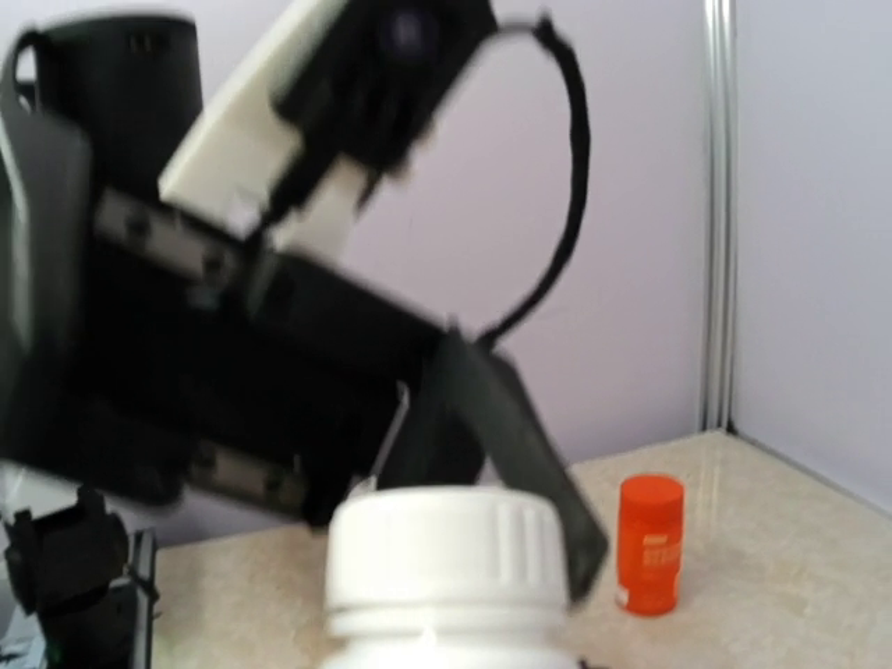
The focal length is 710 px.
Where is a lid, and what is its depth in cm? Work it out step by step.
Position in the image: (651, 498)
Edge pixels: (620, 498), (683, 498)
Span in the image = 683 - 620 = 63 px
True span ≈ 4.9 cm
Depth = focal length × true span / span in the image = 710 × 4.9 / 63 = 55.2 cm
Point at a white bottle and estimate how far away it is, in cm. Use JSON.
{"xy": [448, 577], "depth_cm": 7.2}
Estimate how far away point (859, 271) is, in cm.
69.7
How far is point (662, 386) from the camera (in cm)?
92.5
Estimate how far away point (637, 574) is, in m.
0.540
